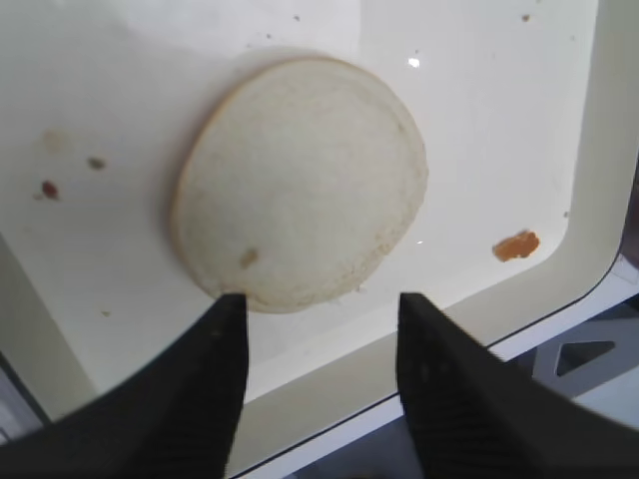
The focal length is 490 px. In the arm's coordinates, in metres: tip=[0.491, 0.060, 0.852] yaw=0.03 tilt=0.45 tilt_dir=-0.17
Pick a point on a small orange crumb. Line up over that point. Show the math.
Small orange crumb: at (516, 246)
Where the gripper would land: (254, 235)
Offset right in the image ≈ 0.137 m
Offset up in the image ≈ -0.043 m
Image right, in the arm's axes = (cos(yaw), sin(yaw)) = (cos(0.03), sin(0.03)) = (1.000, 0.030)
Image up, in the arm's axes = (-sin(yaw), cos(yaw)) = (-0.030, 1.000)
Move = offset right · image right + offset up · image up = 0.137 · (1.000, 0.030) + (-0.043) · (-0.030, 1.000) = (0.138, -0.039) m
Target = tip + move = (0.491, 0.060) + (0.138, -0.039) = (0.629, 0.021) m
Distance to move = √(0.138² + (-0.039)²) = 0.143 m
Lined up already (within 0.02 m)? 0.143 ≥ 0.02, so no
